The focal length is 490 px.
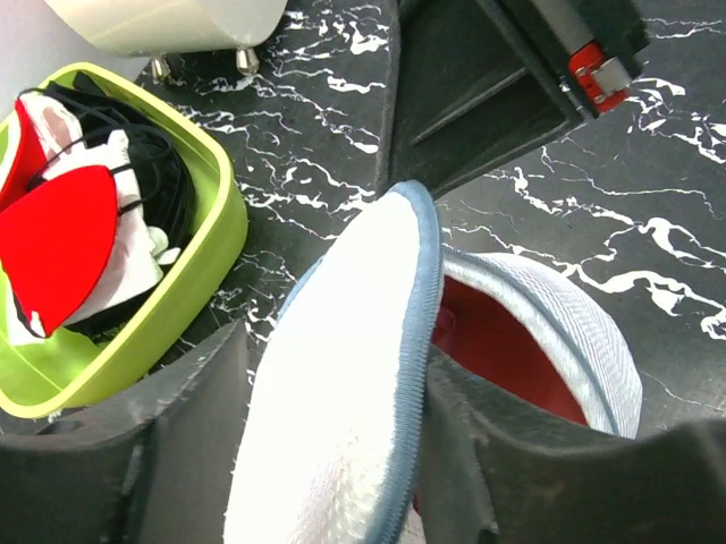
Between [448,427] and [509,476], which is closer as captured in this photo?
[509,476]

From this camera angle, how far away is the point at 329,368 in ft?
0.454

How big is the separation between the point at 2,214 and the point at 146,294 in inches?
5.47

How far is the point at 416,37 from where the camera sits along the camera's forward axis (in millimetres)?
155

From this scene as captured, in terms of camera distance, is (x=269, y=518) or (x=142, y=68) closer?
(x=269, y=518)

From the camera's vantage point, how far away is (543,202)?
1.239 ft

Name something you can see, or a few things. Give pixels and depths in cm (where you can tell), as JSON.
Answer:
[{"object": "bra", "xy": [496, 346]}, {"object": "raised lid", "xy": [354, 295], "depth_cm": 14.8}]

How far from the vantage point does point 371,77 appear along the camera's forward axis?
480 millimetres

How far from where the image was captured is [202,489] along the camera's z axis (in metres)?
0.091

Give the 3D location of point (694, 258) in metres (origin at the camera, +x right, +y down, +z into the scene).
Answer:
(0.215, -0.008, 0.332)

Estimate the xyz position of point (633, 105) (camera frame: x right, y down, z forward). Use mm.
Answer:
(204, -126, 385)

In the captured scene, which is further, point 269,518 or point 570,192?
point 570,192

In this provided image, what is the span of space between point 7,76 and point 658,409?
68.4 cm

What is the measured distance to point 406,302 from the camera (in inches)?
5.24

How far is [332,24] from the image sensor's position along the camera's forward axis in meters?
0.527

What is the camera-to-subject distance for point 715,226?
336 millimetres

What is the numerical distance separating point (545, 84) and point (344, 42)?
0.416 meters

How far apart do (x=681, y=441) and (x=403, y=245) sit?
11.2 centimetres
